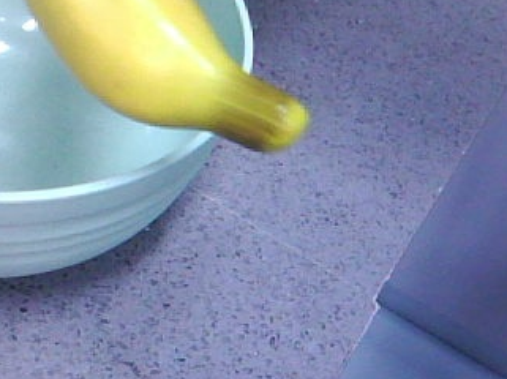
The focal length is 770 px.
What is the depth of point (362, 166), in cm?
41.6
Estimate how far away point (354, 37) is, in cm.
48.3
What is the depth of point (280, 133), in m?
0.19
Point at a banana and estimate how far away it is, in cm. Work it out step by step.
Position in the image: (122, 18)
Opposite edges: (98, 96), (200, 6)
Size in pixels = √((200 − 98)² + (96 − 6)²) = 136 px
Actual size ≈ 3.4 cm
Distance = focal length × actual size / size in pixels = 770 × 3.4 / 136 = 19.2 cm
